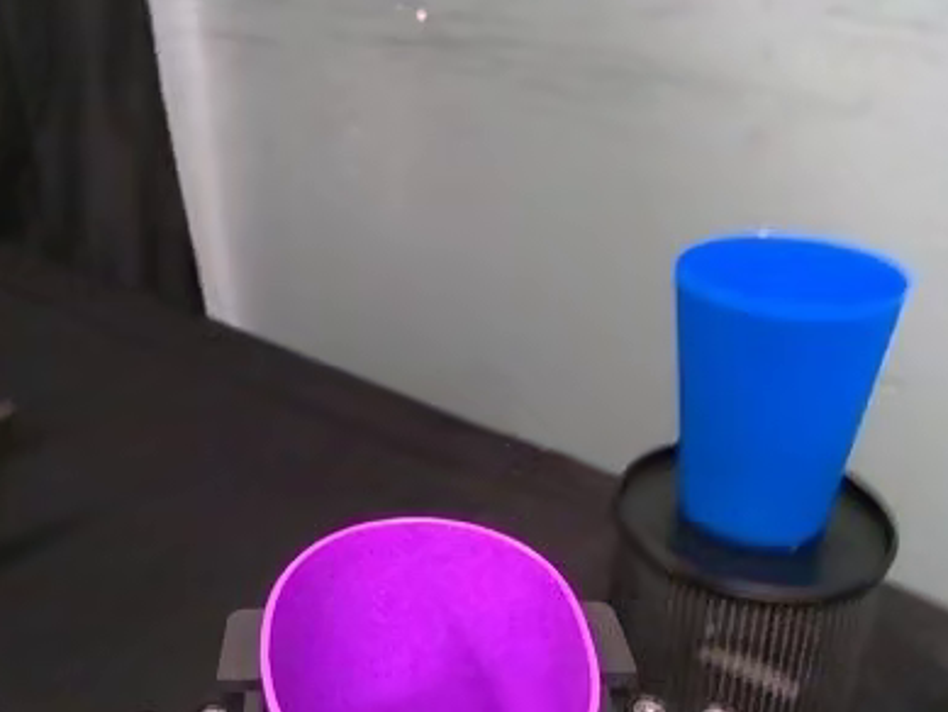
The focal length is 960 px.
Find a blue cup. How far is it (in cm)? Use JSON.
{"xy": [783, 315], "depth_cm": 25.1}
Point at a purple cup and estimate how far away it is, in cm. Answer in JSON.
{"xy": [432, 681], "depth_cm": 17.1}
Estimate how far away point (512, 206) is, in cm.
84.1
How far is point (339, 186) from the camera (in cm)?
97.8
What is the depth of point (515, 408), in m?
0.92
